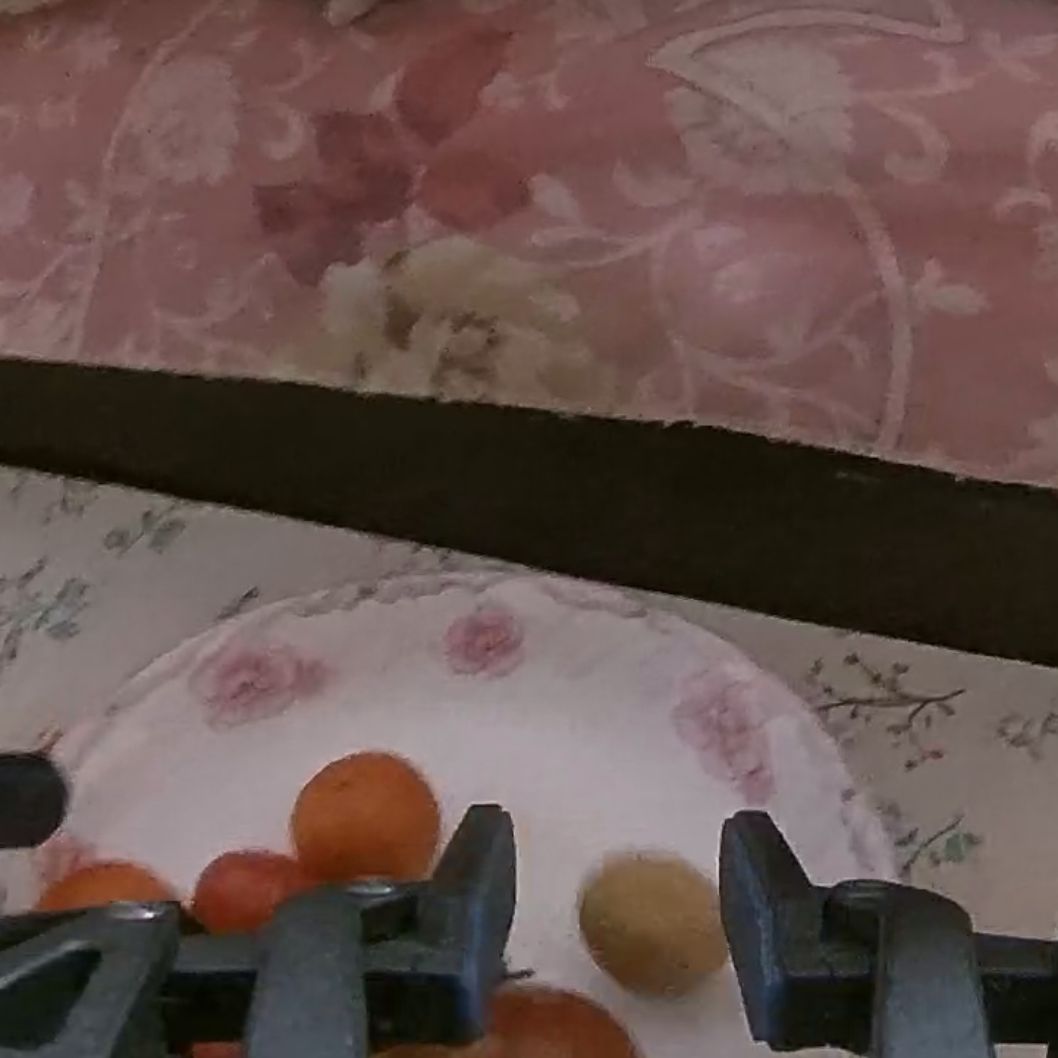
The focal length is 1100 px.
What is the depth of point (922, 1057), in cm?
6.8
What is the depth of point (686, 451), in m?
0.277
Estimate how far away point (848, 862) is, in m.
0.201
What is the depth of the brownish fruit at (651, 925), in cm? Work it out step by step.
True size ≈ 2.8 cm
Edges: (637, 853), (665, 996)
Apparent size = √((665 − 637)² + (996 − 853)²) = 146 px
Distance = focal length × true size ÷ apparent size = 1100 × 2.8 ÷ 146 = 21.1 cm
